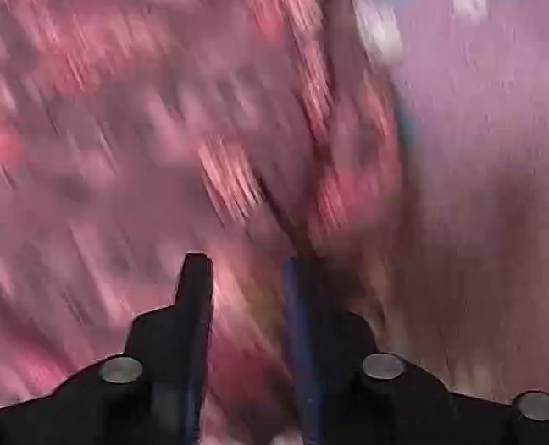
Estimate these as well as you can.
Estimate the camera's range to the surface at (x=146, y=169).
approximately 239 millimetres
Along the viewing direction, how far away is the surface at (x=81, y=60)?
approximately 255 millimetres
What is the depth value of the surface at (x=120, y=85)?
approximately 248 millimetres
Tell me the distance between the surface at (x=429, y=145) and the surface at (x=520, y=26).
approximately 93 millimetres
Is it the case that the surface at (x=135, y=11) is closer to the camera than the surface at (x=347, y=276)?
no
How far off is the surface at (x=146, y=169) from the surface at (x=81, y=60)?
approximately 76 millimetres
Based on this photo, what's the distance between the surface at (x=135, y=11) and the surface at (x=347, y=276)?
approximately 180 millimetres
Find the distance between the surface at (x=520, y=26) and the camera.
approximately 245 millimetres
